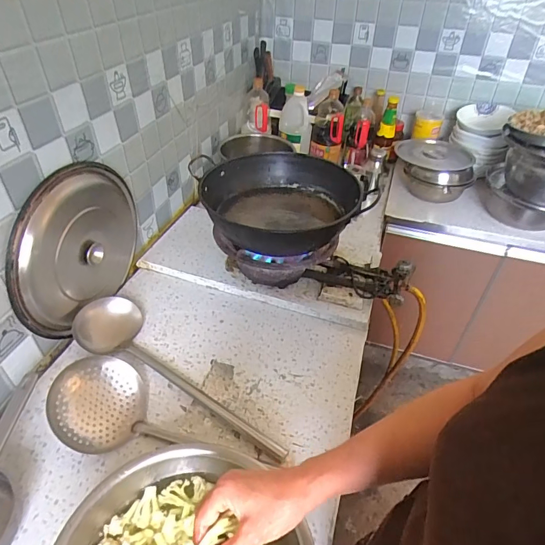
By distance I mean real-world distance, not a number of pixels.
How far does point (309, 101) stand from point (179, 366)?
3.613 ft

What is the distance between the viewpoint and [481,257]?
1259 millimetres

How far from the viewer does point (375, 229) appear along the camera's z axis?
1.246m

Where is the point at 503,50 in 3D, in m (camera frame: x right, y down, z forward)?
(0.688, -0.660, 1.197)

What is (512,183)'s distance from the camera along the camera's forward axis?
3.829 feet

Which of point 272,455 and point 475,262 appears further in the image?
point 475,262

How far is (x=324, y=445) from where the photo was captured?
0.714 metres

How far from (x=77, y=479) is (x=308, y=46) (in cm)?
143.9

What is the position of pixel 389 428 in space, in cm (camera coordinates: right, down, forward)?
(12.8, 17.0, 44.0)

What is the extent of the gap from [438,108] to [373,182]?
35.4 cm

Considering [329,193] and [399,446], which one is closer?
[399,446]

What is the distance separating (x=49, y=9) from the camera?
0.648 metres

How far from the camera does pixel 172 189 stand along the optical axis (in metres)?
1.153

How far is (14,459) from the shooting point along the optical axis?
65.3 centimetres

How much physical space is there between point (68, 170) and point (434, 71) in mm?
1151

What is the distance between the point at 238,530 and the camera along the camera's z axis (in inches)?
15.53

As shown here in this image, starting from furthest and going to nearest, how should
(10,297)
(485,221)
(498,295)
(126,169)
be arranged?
(498,295)
(485,221)
(126,169)
(10,297)

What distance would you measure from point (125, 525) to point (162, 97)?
2.947ft

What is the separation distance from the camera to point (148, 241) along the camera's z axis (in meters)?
1.069

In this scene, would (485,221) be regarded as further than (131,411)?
Yes

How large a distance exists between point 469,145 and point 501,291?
481mm

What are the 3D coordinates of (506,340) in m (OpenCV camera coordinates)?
(0.817, 0.238, 1.405)

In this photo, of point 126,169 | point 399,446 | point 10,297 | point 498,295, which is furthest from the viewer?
point 498,295
